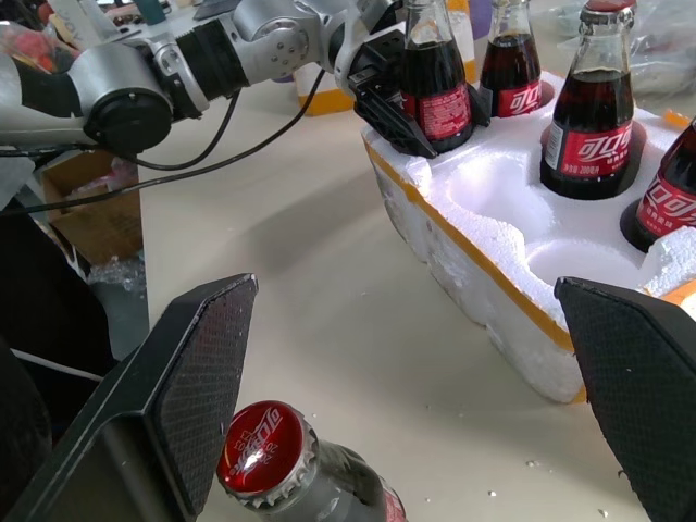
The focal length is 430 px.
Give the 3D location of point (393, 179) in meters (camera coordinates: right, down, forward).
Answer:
(0.038, -0.062, 0.331)

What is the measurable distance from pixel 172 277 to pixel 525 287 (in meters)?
0.36

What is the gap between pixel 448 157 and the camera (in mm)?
321

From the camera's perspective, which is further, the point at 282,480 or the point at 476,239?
the point at 476,239

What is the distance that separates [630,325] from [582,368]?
22 millimetres

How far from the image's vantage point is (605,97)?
256 millimetres

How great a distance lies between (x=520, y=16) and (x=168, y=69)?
0.27m

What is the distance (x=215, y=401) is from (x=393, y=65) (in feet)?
1.00

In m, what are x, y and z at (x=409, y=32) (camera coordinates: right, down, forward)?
(0.044, -0.153, 0.287)

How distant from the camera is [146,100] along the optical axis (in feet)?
1.09

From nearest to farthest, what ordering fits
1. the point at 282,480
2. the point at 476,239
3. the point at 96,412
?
the point at 96,412 < the point at 282,480 < the point at 476,239

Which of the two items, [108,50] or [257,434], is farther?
[108,50]

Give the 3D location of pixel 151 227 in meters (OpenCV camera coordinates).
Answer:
(-0.242, -0.041, 0.538)

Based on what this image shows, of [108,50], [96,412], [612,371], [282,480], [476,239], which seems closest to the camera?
[96,412]

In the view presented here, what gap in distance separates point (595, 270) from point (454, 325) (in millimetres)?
110

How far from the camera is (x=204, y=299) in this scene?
7.6cm

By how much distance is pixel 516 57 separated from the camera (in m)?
0.32

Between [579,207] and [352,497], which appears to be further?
[579,207]

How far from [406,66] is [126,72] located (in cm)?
21.3

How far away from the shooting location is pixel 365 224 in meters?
0.43

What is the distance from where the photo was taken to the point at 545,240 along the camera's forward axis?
0.906 ft

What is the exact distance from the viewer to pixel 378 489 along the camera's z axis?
155mm

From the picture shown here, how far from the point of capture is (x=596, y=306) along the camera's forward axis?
0.09m
